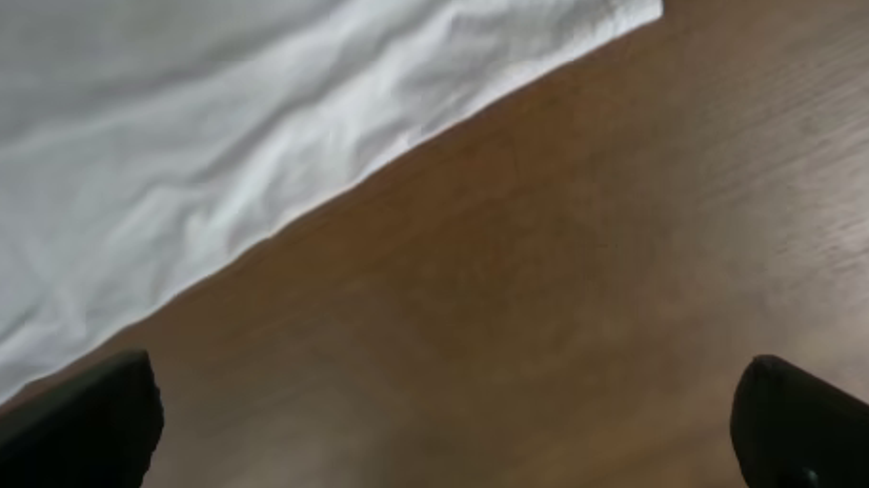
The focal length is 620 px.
What offset, measured in the gripper's frame, separates the fingertips from the white fabric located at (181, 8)?
1. 4.6 in to the right, then 0.7 in up, then 7.8 in forward 2. 4.6 in to the left, then 0.7 in up, then 7.8 in forward
=> 2
